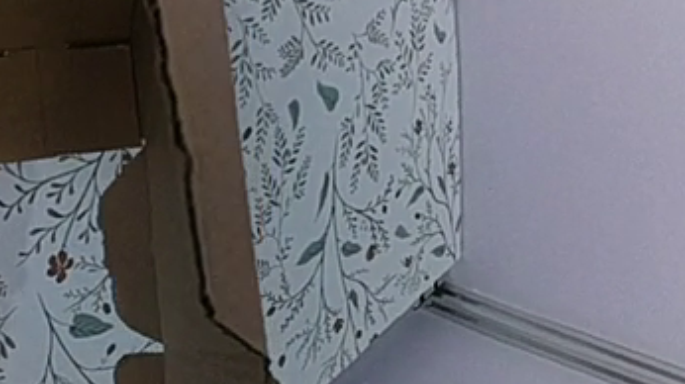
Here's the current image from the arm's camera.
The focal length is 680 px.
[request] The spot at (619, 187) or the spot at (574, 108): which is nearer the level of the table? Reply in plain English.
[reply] It's the spot at (574, 108).
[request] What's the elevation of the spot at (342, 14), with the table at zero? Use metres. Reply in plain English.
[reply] It's 0.00 metres up.
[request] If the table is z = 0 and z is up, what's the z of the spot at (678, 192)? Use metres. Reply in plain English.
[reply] Its height is 0.24 metres.
